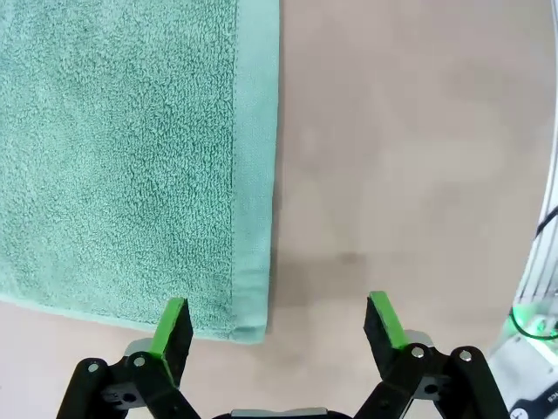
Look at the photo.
point (x=377, y=233)–point (x=513, y=119) distance (cm):
10.2
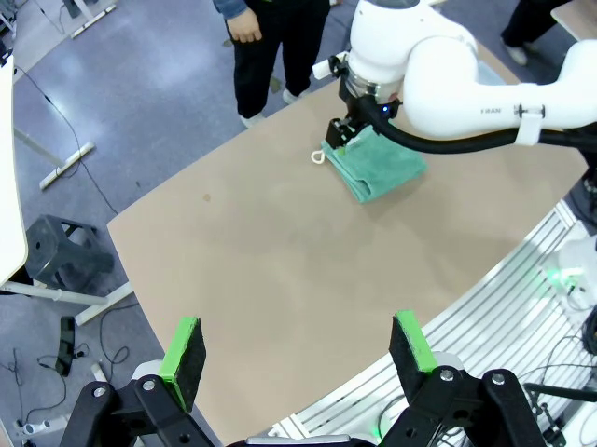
point (x=108, y=319)–point (x=502, y=270) distance (cm):
179.8
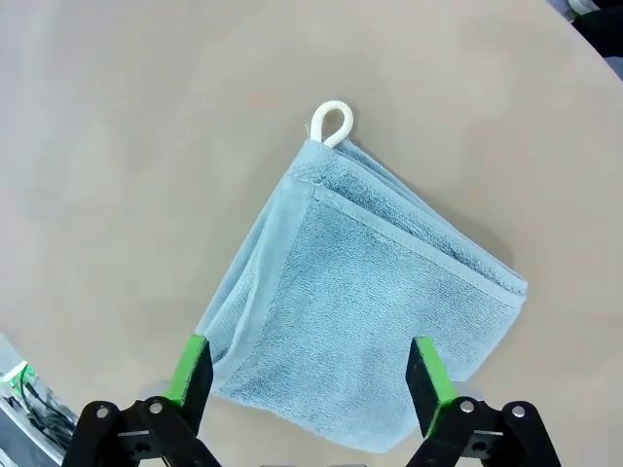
point (x=358, y=43)–point (x=100, y=141) distance (cm):
20.5
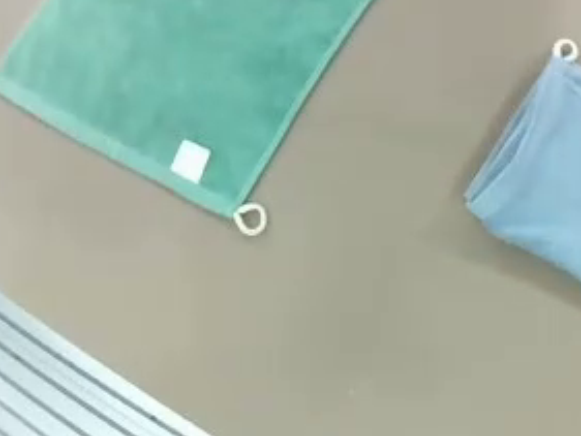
point (x=58, y=63)–point (x=242, y=269) distance (cm):
32.1
